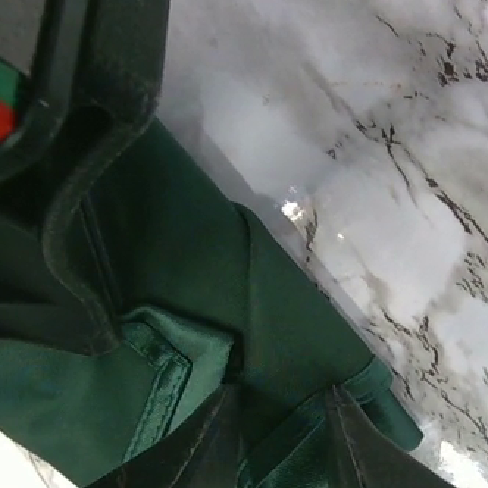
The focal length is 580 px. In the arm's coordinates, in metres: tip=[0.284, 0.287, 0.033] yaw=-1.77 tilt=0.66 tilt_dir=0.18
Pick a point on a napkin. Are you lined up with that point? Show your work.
Napkin: at (271, 307)
Where the gripper would land if lowered straight down: (286, 392)
Offset right in the picture ≈ -0.005 m
Offset up in the picture ≈ 0.023 m
Picture right, in the arm's axes = (cos(yaw), sin(yaw)) = (cos(-1.77), sin(-1.77)) = (-0.198, -0.980)
Picture up, in the arm's axes = (-sin(yaw), cos(yaw)) = (0.980, -0.198)
Move = offset right × picture right + offset up × picture up = -0.005 × (-0.198, -0.980) + 0.023 × (0.980, -0.198) = (0.024, 0.000) m
Target = tip + move = (0.284, 0.287) + (0.024, 0.000) = (0.308, 0.287) m
Length of the move = √(0.024² + 0.000²) = 0.024 m
Lined up (within 0.02 m)? 0.024 ≥ 0.02, so no
